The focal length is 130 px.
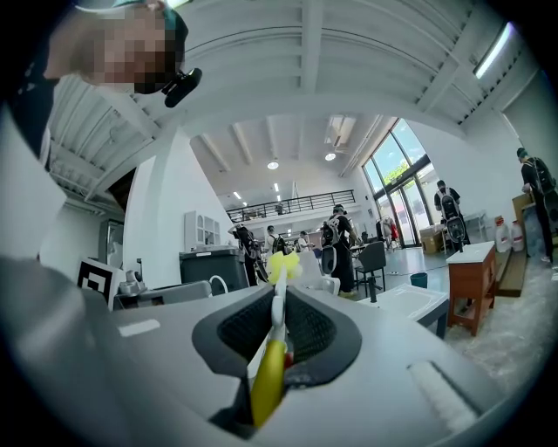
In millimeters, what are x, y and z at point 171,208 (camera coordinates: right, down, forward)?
(-950, -112, 932)

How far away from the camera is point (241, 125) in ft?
14.94

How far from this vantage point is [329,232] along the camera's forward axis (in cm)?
204.5

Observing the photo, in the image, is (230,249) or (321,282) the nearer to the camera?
(230,249)

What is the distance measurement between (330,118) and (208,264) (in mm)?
5631

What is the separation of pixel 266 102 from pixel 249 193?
6172 mm

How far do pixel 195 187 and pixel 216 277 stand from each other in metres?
2.69

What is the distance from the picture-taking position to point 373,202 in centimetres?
527.6

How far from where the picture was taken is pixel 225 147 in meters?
5.48

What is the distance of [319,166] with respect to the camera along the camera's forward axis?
270.47 inches

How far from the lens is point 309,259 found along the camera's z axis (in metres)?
1.44

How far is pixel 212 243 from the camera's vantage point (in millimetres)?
2738

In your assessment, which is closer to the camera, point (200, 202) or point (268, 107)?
point (268, 107)

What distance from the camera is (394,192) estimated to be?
4.10 m

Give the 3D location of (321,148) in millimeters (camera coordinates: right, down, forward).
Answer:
(1988, -3649, 5993)

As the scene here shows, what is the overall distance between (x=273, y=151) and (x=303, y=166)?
1866 millimetres
